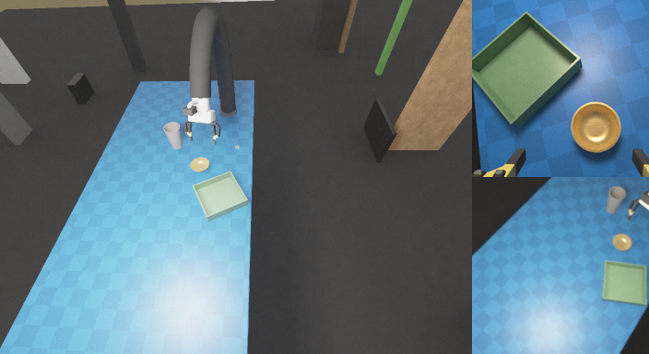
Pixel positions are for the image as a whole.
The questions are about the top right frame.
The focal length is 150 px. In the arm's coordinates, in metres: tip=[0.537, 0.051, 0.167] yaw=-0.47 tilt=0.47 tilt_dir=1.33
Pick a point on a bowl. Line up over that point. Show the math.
Bowl: at (596, 127)
Spot straight below the gripper: (586, 147)
Gap right in the picture: about 0.016 m
Gap up in the picture: about 0.033 m
Picture right, in the arm's axes = (cos(yaw), sin(yaw)) = (cos(-0.47), sin(-0.47)) = (0.892, -0.453)
Picture up, in the arm's axes = (-sin(yaw), cos(yaw)) = (0.453, 0.892)
Move = gap right * picture right + gap up * picture up = 0.016 * (0.892, -0.453) + 0.033 * (0.453, 0.892) = (0.029, 0.022) m
Target = tip + move = (0.537, 0.051) + (0.029, 0.022) = (0.566, 0.073) m
Distance to move = sqrt(0.029^2 + 0.022^2) = 0.036 m
Lined up already (within 0.02 m)? 0.036 >= 0.02, so no
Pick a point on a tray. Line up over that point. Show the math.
Tray: at (523, 68)
Spot straight below the gripper: (586, 147)
Gap right in the picture: about -0.132 m
Gap up in the picture: about 0.154 m
Picture right, in the arm's axes = (cos(yaw), sin(yaw)) = (cos(-0.47), sin(-0.47)) = (0.892, -0.453)
Picture up, in the arm's axes = (-sin(yaw), cos(yaw)) = (0.453, 0.892)
Move = gap right * picture right + gap up * picture up = -0.132 * (0.892, -0.453) + 0.154 * (0.453, 0.892) = (-0.048, 0.197) m
Target = tip + move = (0.537, 0.051) + (-0.048, 0.197) = (0.489, 0.248) m
Distance to move = sqrt((-0.048)^2 + 0.197^2) = 0.203 m
Lined up already (within 0.02 m)? 0.203 >= 0.02, so no
